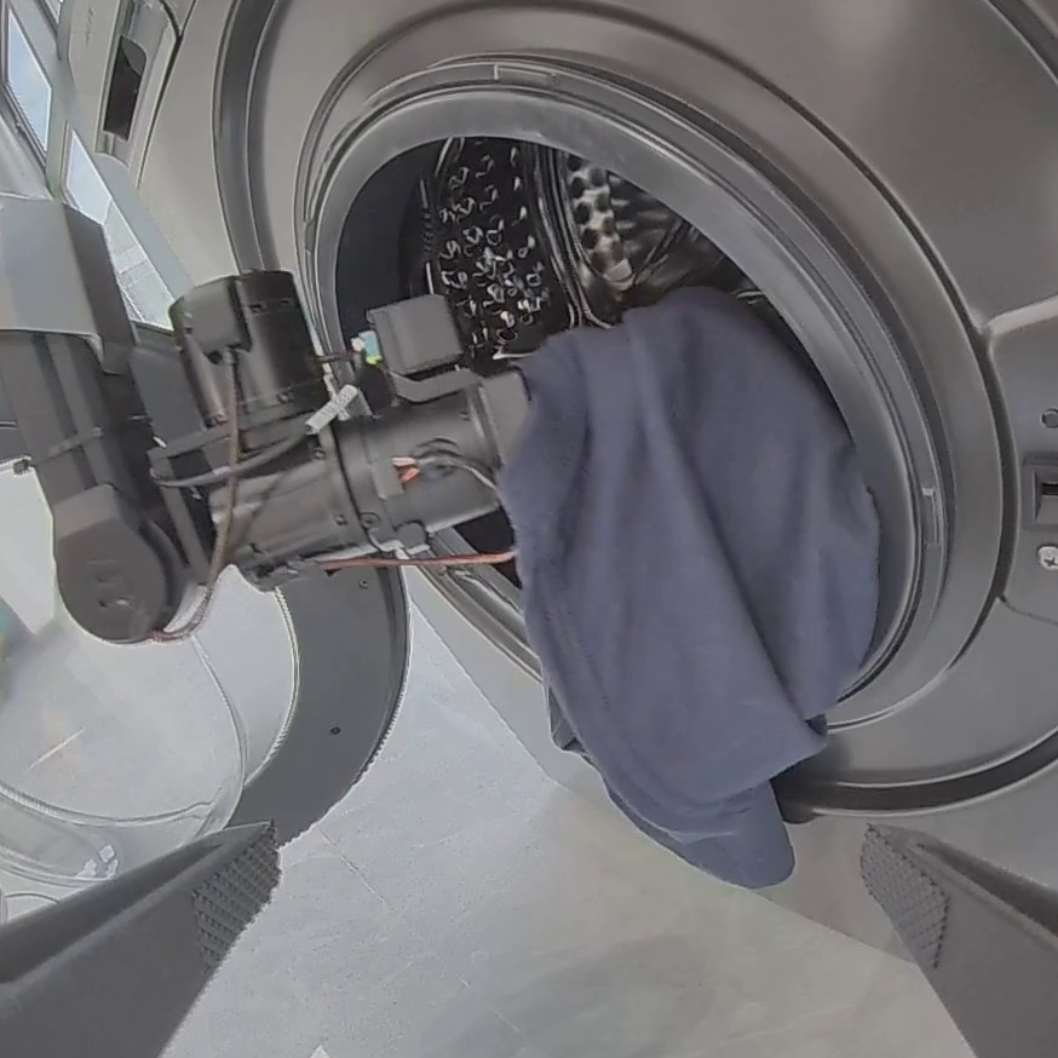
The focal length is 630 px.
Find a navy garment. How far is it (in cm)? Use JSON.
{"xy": [685, 494], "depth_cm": 18.3}
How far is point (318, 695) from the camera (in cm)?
43.4
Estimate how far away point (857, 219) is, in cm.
12.7
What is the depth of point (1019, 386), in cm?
12.4
